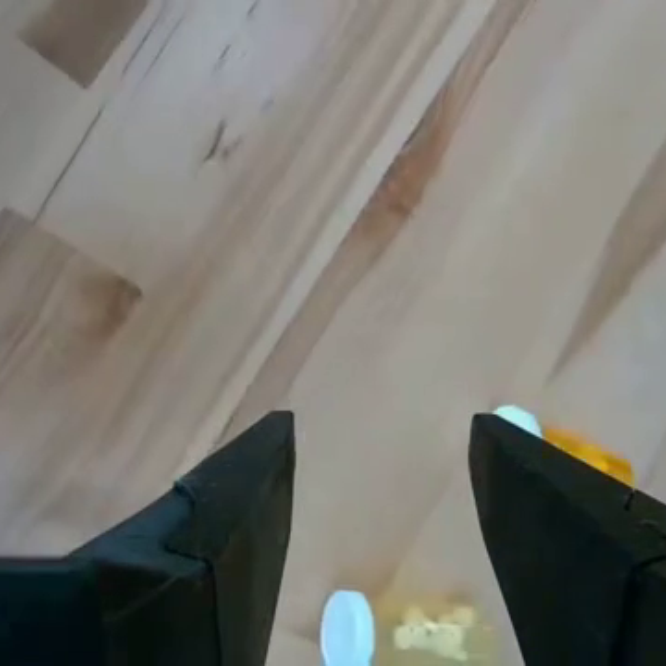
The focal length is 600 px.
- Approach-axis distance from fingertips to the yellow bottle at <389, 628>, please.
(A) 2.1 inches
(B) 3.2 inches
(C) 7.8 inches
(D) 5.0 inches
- (B)
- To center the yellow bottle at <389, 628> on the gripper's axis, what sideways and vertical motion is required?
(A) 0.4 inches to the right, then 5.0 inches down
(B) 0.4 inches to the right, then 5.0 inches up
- (A)
